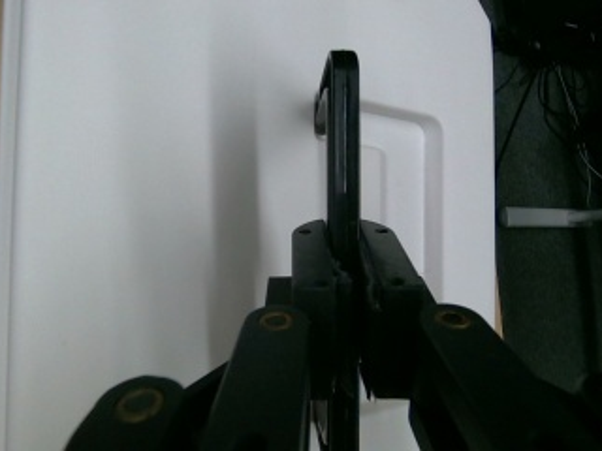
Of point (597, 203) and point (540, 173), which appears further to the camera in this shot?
point (597, 203)

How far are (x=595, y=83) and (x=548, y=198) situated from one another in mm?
528

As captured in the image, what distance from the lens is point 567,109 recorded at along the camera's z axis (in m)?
1.489

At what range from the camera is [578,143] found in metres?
1.493

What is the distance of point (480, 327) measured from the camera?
0.069m

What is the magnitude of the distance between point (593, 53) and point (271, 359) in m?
1.746

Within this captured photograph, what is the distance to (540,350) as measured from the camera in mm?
1350

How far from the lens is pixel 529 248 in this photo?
1.352m

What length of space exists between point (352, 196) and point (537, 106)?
1.607m

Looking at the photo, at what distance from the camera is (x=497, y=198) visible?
1301 millimetres

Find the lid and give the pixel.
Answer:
(142, 188)

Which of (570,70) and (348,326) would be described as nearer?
(348,326)

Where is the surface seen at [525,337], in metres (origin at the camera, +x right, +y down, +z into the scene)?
(0.735, 0.366, 1.319)

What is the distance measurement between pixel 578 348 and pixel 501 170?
28.49 inches

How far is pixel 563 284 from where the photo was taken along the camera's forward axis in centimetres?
142.3

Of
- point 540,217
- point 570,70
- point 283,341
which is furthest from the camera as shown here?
point 570,70

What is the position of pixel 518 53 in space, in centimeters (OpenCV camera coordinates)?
(73.0, -57.8, 135.7)

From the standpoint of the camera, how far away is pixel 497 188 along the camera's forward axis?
4.278 ft
